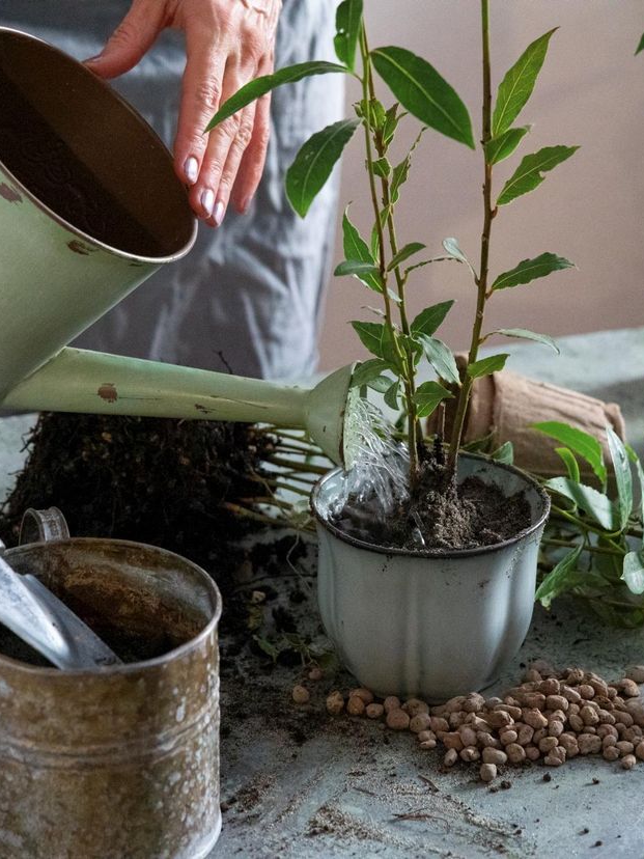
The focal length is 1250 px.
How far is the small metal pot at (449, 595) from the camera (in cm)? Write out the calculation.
Edge pixels: (465, 453), (463, 694)
True size ~ 16.4 cm
Size in pixels = sqrt((465 - 463)**2 + (694 - 453)**2) = 241 px
Distance = focal length * true size / size in pixels = 1250 * 16.4 / 241 = 85.1 cm
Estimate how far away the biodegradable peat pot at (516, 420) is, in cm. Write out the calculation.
Edge pixels: (438, 407), (608, 459)
True size ~ 16.0 cm
Size in pixels = sqrt((608 - 438)**2 + (459 - 407)**2) = 178 px
Distance = focal length * true size / size in pixels = 1250 * 16.0 / 178 = 112.4 cm
